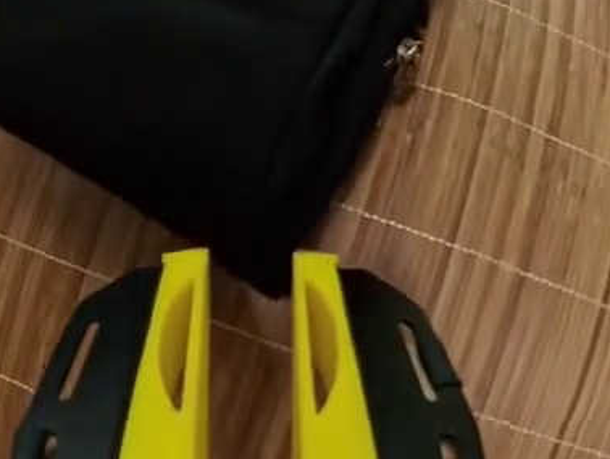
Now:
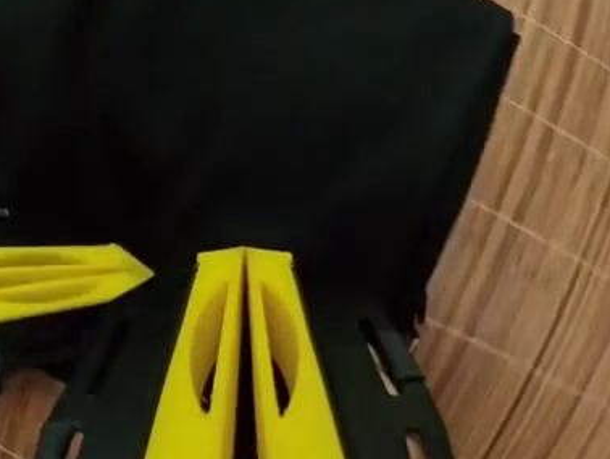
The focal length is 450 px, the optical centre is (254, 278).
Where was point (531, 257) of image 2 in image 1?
[577, 173]
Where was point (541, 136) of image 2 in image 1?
[559, 47]
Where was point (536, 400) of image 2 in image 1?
out of view
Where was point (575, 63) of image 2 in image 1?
out of view
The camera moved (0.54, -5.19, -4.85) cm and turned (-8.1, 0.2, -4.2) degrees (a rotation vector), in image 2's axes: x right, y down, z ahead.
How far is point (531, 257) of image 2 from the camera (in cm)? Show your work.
Match in image 1: (577, 173)
Lens distortion: too large to triangulate
Depth by eye ~ 22.1 cm
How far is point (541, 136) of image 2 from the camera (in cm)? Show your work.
Match in image 1: (559, 47)
Lens distortion: too large to triangulate
Depth by eye ~ 21.4 cm
